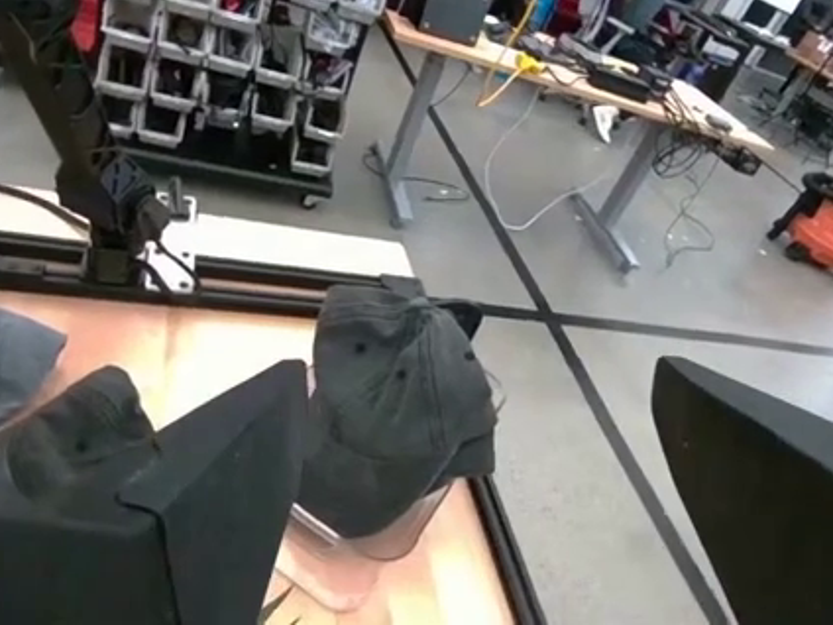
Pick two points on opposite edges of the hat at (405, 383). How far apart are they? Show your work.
Physical size ≈ 19.6 cm
Endpoints: (392, 522), (414, 297)
Size in the image = sqrt((414 - 392)^2 + (522 - 297)^2) = 226 px
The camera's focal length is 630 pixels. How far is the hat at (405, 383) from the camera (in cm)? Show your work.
Distance from the camera = focal length * physical size / size in the image = 630 * 19.6 / 226 = 54.6 cm
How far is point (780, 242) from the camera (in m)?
4.151
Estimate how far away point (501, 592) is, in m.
0.573
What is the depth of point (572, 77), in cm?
247.9
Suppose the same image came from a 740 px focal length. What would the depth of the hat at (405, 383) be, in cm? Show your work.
Distance from the camera = focal length * physical size / size in the image = 740 * 19.6 / 226 = 64.2 cm
